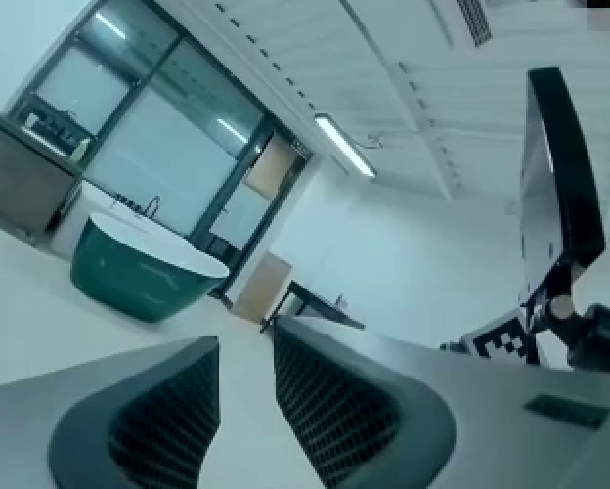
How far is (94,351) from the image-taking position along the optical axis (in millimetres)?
1411

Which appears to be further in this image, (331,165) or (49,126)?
(331,165)

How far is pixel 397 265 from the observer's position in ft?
12.58

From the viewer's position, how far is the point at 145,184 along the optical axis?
3.02m

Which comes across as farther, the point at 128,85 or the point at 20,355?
the point at 128,85

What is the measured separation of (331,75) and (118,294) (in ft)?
9.40

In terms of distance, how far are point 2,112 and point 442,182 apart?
15.146 ft

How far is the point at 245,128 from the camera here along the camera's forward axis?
361.2cm

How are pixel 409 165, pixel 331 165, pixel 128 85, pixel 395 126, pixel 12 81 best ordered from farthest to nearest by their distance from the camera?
1. pixel 331 165
2. pixel 409 165
3. pixel 395 126
4. pixel 128 85
5. pixel 12 81

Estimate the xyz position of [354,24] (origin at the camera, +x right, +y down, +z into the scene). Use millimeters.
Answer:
(419, -1524, 1748)

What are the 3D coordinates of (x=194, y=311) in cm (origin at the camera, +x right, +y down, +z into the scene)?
(-119.6, 78.6, 316.9)

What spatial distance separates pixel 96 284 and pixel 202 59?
2.76 meters

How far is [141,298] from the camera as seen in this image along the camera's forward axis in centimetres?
200.5

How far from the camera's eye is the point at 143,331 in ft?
6.60

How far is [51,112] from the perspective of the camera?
2017 mm

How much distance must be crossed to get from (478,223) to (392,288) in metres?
1.28

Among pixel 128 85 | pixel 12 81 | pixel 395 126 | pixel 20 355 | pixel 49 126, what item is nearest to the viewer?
pixel 20 355

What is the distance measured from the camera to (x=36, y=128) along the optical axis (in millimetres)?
2013

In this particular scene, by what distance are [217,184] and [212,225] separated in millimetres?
558

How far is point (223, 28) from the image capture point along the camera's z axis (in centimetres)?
251.6

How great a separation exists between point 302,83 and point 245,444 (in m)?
3.48

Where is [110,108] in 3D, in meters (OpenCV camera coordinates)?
(-2.026, -1.379, 2.436)

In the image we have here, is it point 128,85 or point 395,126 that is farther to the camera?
point 395,126
